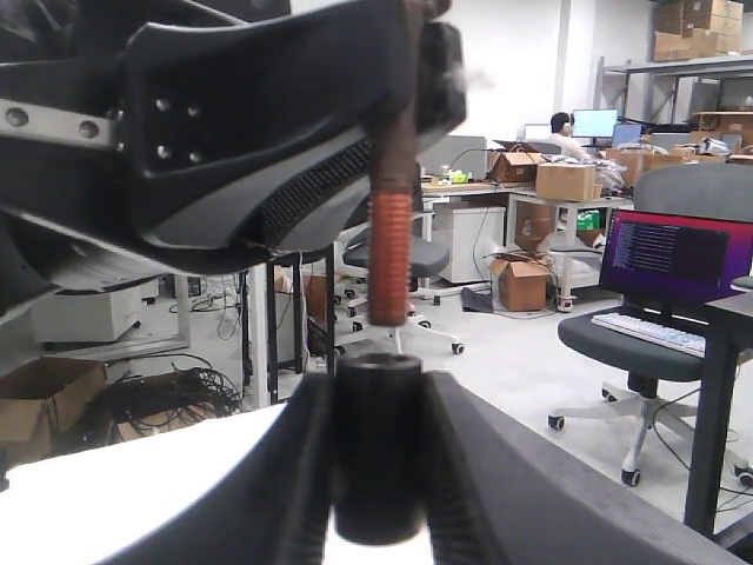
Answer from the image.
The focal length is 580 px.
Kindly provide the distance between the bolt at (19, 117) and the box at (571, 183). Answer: Estimated: 3465 millimeters.
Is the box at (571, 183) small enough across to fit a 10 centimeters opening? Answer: No.
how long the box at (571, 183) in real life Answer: My estimate is 335 millimeters.
